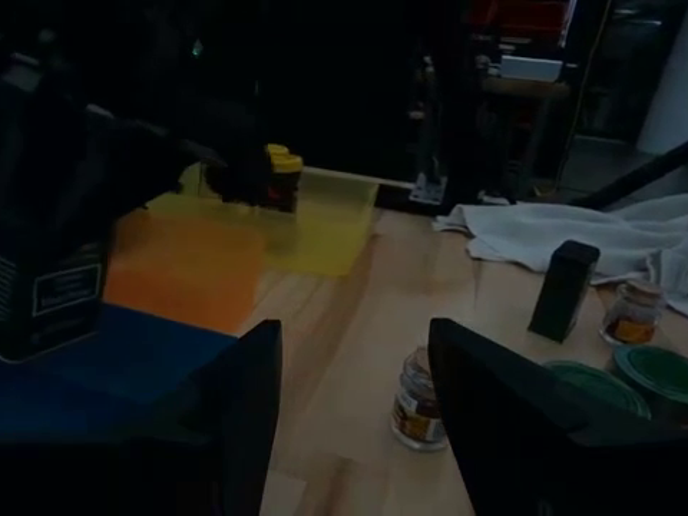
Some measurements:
1. Determine if the end effector, advanced 0.2 m along its pointing direction, would still be short of the black box located at (x=39, y=273).
no
2. side-to-side offset of the black box located at (x=39, y=273) from fingertips
(in metres)
left by 0.148
